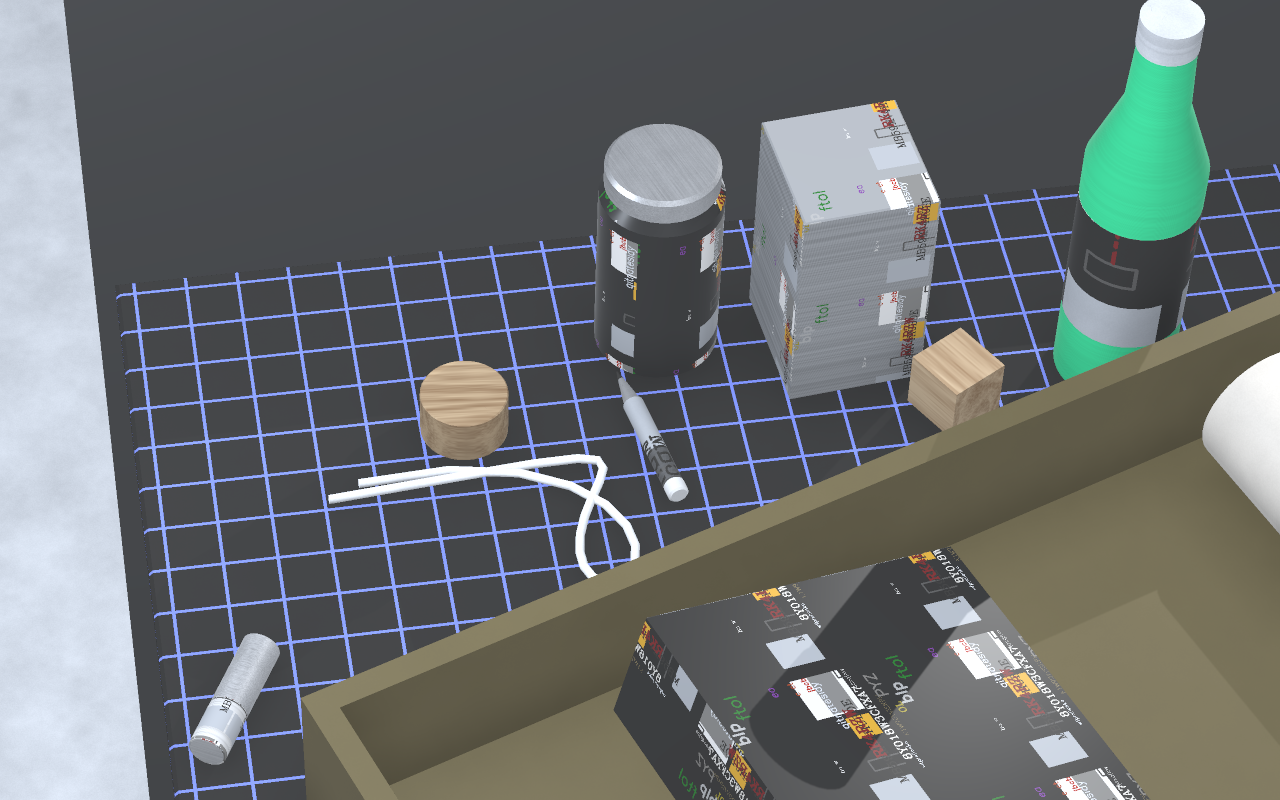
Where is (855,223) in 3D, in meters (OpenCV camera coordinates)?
(0.102, -0.084, 1.865)

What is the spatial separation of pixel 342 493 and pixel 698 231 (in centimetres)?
21.3

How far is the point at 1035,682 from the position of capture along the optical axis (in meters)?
1.75

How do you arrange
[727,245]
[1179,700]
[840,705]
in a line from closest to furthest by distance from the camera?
1. [840,705]
2. [1179,700]
3. [727,245]

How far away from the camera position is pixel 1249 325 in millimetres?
1888

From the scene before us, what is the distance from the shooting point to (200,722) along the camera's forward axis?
1.79 metres

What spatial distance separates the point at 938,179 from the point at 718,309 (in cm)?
26.2

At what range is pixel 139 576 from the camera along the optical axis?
230.4 centimetres

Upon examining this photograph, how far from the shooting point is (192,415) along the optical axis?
193.0 centimetres

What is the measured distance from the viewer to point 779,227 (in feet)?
6.25

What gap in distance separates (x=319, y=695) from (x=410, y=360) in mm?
280

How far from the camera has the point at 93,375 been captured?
291.2 centimetres

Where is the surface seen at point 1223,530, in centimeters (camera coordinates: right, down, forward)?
(28.1, 6.3, 189.6)

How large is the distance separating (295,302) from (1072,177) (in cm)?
46.8

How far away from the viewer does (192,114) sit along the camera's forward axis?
203.8cm

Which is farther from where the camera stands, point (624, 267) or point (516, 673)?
point (624, 267)

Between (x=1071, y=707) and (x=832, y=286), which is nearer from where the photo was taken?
(x=1071, y=707)

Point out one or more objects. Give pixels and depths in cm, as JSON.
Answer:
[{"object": "bottle", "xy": [1138, 202], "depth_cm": 185.1}]
